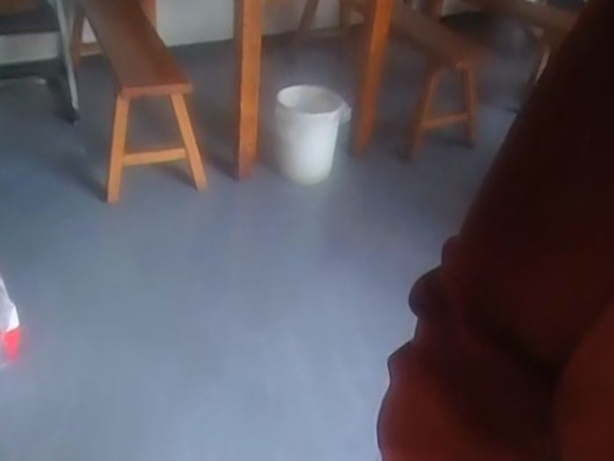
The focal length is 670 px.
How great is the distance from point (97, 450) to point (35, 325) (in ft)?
1.00

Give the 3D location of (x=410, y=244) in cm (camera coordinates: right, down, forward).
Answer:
(31.6, 4.4, 203.3)

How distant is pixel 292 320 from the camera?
1717mm

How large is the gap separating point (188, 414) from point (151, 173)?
63.5cm

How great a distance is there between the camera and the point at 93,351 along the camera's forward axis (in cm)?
147.5

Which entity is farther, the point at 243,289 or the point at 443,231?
the point at 443,231

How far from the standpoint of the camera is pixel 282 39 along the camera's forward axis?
1.98 meters

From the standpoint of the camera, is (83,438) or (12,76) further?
(12,76)

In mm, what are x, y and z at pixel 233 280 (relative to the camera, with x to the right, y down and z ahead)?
(-183, 126, 1672)

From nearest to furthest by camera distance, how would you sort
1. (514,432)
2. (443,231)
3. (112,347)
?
(514,432) < (112,347) < (443,231)

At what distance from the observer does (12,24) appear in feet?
5.68

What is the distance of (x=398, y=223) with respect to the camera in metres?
2.03

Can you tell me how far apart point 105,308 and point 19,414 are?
0.28 m

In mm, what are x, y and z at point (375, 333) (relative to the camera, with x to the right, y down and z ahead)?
(189, 285, 1842)

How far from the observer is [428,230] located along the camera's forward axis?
81.88 inches

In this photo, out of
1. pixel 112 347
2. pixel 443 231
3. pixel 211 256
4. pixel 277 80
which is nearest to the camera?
pixel 112 347

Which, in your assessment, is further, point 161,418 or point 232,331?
point 232,331

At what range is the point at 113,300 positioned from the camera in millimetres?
1536

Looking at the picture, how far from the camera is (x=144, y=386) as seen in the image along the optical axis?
4.806 feet

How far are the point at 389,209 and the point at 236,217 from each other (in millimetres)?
520

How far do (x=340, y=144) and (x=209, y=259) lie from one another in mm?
545

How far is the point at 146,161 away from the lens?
171.5cm

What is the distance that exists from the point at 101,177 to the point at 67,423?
2.795ft
